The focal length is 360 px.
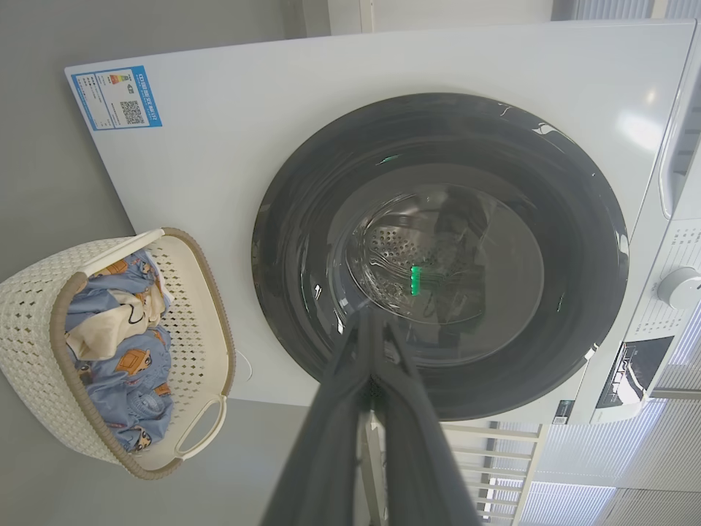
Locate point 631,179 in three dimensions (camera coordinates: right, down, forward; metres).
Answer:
(0.306, -0.091, 0.366)

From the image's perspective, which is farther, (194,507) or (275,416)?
(275,416)

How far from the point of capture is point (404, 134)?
1.221 ft

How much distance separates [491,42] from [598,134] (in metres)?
0.147

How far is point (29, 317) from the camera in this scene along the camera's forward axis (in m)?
0.369

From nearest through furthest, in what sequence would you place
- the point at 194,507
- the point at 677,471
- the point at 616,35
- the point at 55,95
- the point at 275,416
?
the point at 616,35, the point at 55,95, the point at 194,507, the point at 275,416, the point at 677,471

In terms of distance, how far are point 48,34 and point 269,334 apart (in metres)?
0.499

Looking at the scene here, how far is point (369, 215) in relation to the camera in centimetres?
48.3

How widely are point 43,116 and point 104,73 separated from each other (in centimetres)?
9.4

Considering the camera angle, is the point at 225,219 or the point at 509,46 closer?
the point at 509,46

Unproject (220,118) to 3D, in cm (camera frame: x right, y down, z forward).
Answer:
(-15.3, -17.2, 43.9)

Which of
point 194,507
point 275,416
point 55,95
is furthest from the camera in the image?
point 275,416

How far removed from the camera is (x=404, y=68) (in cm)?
36.6

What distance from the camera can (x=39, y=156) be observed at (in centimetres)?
45.3

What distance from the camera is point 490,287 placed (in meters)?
0.508

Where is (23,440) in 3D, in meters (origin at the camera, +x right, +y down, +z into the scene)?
(-0.380, 0.207, 0.436)

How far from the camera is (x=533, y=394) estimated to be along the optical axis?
501mm

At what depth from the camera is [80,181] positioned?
0.507m

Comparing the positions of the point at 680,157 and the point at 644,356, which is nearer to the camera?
the point at 680,157

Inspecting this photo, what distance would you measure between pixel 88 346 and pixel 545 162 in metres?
0.557

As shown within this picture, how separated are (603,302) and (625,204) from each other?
4.66 inches

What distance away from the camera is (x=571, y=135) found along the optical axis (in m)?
0.357

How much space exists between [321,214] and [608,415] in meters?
0.547
